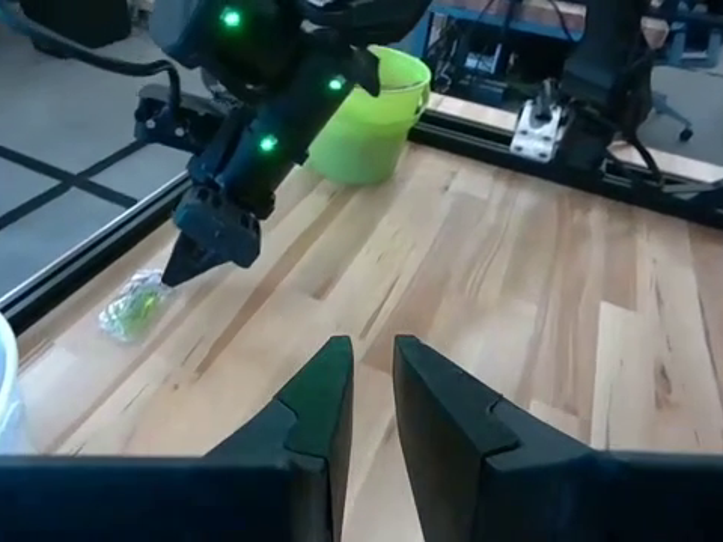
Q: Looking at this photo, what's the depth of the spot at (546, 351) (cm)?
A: Approx. 40.7 centimeters
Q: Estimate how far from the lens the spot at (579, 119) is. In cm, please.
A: Approx. 58.8 centimeters
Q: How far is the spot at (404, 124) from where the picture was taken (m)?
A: Approx. 0.526 meters
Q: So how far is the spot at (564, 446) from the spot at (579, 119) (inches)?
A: Approx. 23.9 inches
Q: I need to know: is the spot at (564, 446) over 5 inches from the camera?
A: No
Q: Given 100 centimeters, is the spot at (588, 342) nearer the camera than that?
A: Yes
